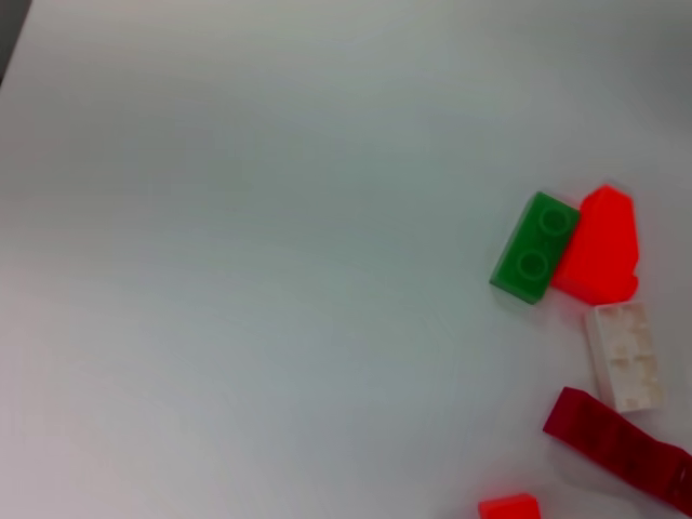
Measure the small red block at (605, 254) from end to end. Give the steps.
Real size ≈ 3.4 cm
Endpoints: (587, 301), (628, 196)
Size in pixels = √((628 − 587)² + (301 − 196)²) = 113 px
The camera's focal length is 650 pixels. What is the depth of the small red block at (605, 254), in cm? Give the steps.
Distance = focal length × real size / size in pixels = 650 × 3.4 / 113 = 19.6 cm
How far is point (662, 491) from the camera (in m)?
0.19
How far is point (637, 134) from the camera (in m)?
0.22
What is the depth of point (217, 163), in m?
0.21
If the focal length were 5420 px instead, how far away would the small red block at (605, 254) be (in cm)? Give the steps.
Distance = focal length × real size / size in pixels = 5420 × 3.4 / 113 = 163.1 cm
